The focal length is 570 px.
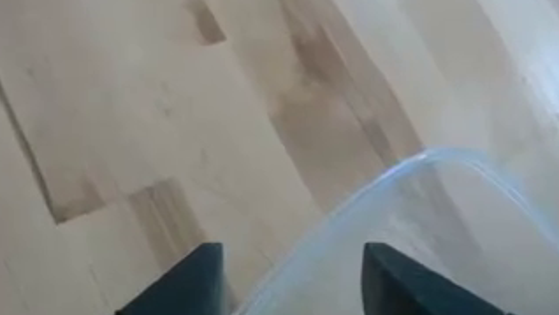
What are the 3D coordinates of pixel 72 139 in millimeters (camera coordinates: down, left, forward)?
(-6, 71, 194)

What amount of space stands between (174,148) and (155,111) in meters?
0.02

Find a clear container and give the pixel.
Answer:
[464, 243]

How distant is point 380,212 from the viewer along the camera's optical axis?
224 millimetres

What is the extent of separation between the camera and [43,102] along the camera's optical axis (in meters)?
0.20

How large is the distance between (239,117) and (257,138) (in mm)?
10

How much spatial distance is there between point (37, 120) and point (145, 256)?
0.194 ft

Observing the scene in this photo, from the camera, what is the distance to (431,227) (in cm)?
23.0

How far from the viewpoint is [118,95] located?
20.6 cm

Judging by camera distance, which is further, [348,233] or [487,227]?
[487,227]

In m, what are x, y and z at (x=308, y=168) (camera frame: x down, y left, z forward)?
(0.004, -0.011, 0.221)

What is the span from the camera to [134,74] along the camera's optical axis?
0.691 feet

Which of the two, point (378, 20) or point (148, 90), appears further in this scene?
point (378, 20)

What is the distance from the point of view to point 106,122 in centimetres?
20.1

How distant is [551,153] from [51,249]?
21.5cm

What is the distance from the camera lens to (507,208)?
0.24 meters

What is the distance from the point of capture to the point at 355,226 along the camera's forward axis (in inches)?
8.60
